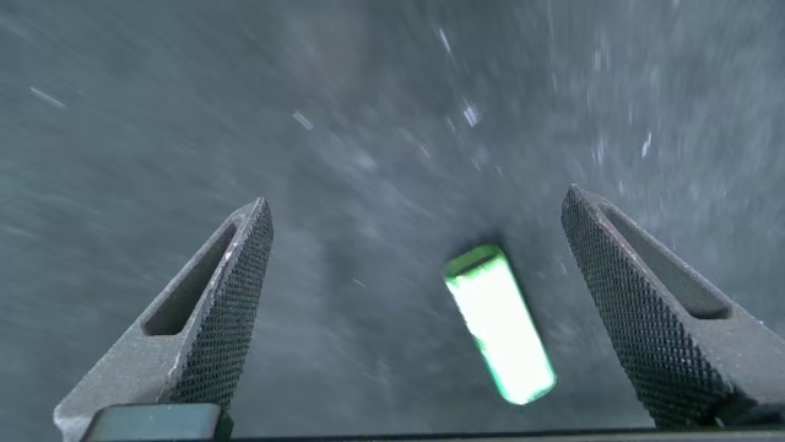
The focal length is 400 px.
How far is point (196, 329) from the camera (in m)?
0.076
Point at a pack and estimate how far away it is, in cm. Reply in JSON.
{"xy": [498, 322], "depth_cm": 19.3}
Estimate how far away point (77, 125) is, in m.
0.161
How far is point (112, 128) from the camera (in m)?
0.163
